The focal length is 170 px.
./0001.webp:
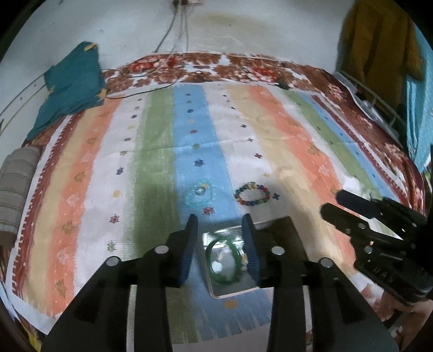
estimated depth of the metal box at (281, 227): 235 millimeters
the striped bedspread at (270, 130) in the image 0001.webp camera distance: 474 millimeters
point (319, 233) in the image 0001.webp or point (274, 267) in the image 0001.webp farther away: Point (319, 233) in the image 0001.webp
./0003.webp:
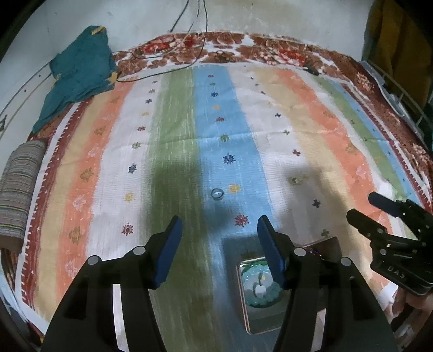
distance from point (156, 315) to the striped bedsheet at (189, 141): 322 millimeters
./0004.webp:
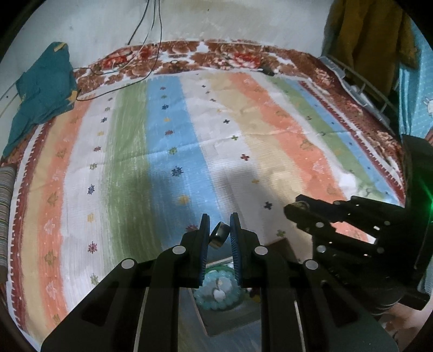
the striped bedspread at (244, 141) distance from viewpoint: 378 millimeters
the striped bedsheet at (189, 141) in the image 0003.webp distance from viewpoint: 335 millimeters
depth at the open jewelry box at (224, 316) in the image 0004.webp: 183 millimeters
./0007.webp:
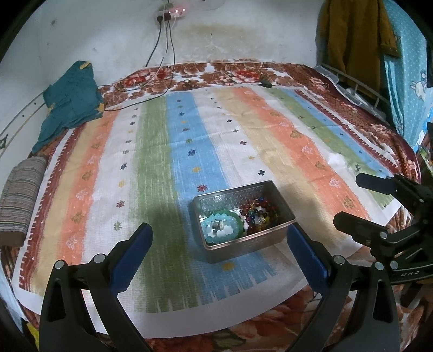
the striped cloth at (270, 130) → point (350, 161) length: 296 millimeters
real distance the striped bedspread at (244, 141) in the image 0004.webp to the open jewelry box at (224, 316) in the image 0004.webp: 354 millimeters
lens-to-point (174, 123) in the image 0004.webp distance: 390 millimeters
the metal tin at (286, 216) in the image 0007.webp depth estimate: 249 millimeters
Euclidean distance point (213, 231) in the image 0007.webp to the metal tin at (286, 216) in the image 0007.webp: 128 millimeters
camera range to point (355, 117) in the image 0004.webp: 609 millimeters
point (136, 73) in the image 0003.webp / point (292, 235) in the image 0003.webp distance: 754 millimeters
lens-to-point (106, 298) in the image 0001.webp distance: 43 millimeters
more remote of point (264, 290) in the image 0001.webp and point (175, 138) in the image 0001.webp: Point (175, 138) in the image 0001.webp
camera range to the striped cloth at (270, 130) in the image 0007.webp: 503 millimeters
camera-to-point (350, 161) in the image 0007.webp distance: 426 millimeters
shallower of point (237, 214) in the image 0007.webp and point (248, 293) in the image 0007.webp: Point (248, 293) in the image 0007.webp
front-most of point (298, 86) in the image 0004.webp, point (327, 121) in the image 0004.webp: Point (327, 121) in the image 0004.webp
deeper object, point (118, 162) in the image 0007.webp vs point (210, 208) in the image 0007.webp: Point (118, 162) in the image 0007.webp
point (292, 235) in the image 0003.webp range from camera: 242 millimeters
